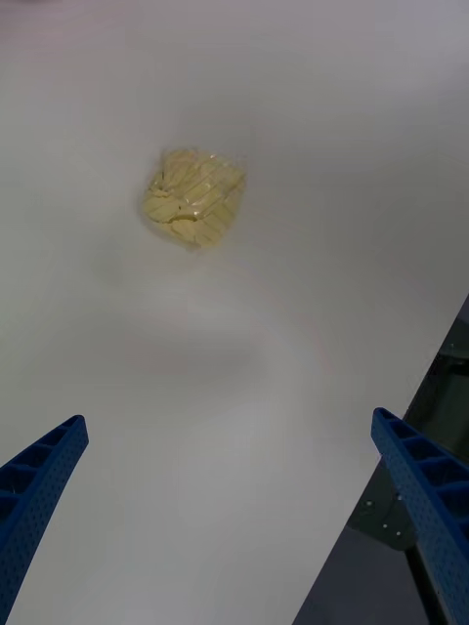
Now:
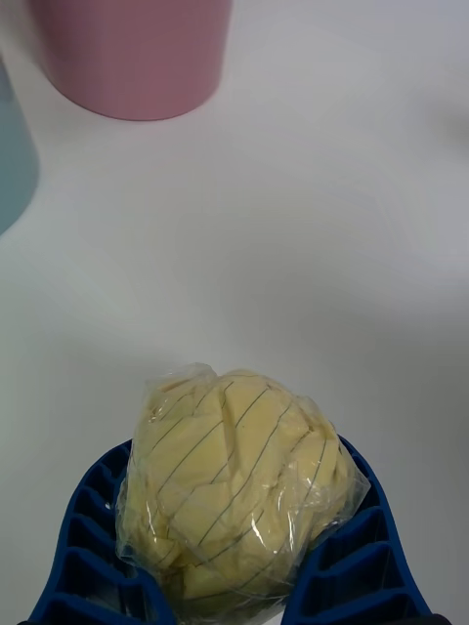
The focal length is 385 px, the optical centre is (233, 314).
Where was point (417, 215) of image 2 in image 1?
[355, 36]
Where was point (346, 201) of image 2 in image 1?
[280, 40]
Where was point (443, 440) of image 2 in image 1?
[379, 252]
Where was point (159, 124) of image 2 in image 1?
out of view
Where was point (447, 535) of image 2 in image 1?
[382, 320]
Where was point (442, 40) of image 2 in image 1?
out of view
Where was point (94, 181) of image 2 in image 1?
[36, 82]
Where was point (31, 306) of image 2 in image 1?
[27, 214]
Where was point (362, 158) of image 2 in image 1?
out of view
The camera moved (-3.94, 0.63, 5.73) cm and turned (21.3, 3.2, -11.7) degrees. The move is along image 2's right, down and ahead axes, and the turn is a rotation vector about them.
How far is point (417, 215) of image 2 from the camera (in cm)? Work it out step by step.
In image 1: (355, 36)
Lens distortion: small
Corrected for the turn = (355, 36) rotated by (-21.3, -3.2, 11.7) degrees = (347, 238)
Shift in x = 347 - 417 = -70 px
Pixels from centre = 347 - 233 = 114 px
Depth = (focal length · move right - pixels from centre · move ahead) / shift = (385 · (-3.94) - 114 · 5.73) / (-70) = (-1516.9 - 653.22) / (-70) = -2170.12 / (-70) = 31.0 cm
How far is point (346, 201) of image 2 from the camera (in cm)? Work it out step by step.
In image 1: (280, 40)
Lens distortion: small
Corrected for the turn = (280, 40) rotated by (-21.3, -3.2, 11.7) degrees = (285, 227)
Shift in x = 285 - 346 = -61 px
Pixels from centre = 285 - 233 = 52 px
Depth = (focal length · move right - pixels from centre · move ahead) / shift = (385 · (-3.94) - 52 · 5.73) / (-61) = (-1516.9 - 297.96) / (-61) = -1814.86 / (-61) = 29.8 cm
